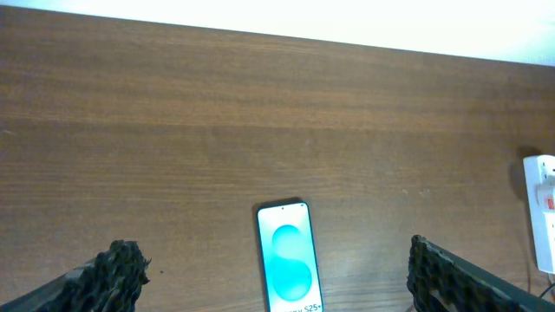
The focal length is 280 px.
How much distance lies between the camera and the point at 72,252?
33.4 centimetres

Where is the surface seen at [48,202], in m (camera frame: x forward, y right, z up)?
(0.336, -0.277, -0.055)

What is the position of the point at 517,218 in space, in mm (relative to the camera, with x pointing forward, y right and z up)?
(504, 433, -113)

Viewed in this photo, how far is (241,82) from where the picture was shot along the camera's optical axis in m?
0.417

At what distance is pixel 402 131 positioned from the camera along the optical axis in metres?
0.473

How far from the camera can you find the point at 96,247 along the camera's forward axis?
1.120 ft

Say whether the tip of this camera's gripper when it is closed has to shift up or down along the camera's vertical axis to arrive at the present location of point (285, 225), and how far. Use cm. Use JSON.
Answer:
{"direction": "down", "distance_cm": 6.2}

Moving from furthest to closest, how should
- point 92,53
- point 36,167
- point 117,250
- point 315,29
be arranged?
point 315,29
point 92,53
point 36,167
point 117,250

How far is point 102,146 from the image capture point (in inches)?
14.17

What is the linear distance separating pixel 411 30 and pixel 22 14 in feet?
1.793

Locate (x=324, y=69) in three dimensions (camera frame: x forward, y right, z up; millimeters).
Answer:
(454, 75, 140)

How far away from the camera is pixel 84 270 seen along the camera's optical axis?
0.234 ft

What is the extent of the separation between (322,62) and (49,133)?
391 mm

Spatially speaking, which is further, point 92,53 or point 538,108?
point 538,108

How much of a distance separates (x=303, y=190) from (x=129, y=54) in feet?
1.011

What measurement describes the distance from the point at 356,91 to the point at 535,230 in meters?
0.416

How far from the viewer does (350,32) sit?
1.455 ft

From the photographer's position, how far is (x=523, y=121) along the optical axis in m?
0.544

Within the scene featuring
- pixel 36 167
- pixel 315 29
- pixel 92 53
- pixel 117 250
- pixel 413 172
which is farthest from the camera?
pixel 413 172

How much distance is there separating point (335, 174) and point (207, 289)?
239mm

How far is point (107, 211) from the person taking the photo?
35.0 cm

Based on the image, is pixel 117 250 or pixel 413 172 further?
pixel 413 172

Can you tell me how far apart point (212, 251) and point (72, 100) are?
26.6cm

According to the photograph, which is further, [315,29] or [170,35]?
[315,29]

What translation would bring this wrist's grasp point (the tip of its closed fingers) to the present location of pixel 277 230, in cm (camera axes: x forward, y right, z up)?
(29.3, -0.1, -6.9)

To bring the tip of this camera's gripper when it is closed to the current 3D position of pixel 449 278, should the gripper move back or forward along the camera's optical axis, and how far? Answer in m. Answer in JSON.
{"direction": "back", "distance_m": 0.019}

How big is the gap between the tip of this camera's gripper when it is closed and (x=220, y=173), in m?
0.305
